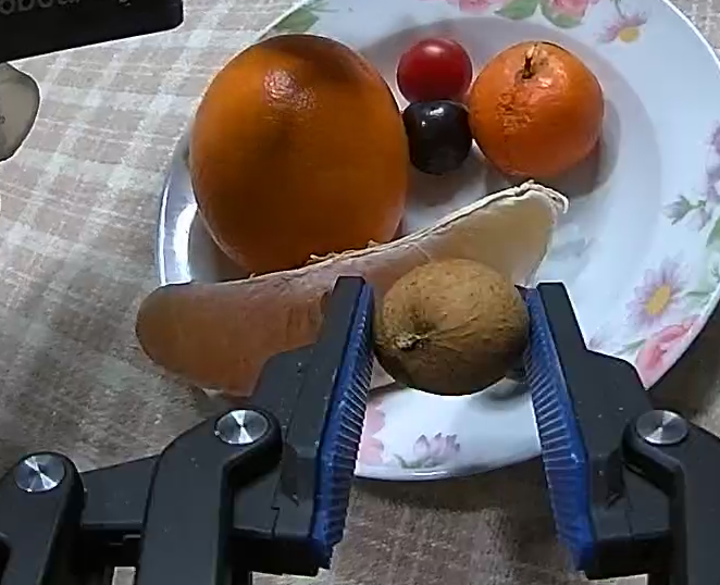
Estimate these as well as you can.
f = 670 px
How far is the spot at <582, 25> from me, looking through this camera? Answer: approx. 19.3 centimeters
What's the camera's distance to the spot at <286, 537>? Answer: approx. 7.2 centimeters
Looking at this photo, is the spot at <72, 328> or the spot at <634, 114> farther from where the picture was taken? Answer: the spot at <72, 328>
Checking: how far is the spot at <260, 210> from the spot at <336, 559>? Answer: approx. 9.9 centimeters
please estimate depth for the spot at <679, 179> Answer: approx. 16.3 centimeters
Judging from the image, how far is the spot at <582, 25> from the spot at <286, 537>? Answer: approx. 18.3 centimeters
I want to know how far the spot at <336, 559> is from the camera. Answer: approx. 18.0 centimeters
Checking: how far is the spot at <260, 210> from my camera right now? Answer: approx. 16.7 centimeters
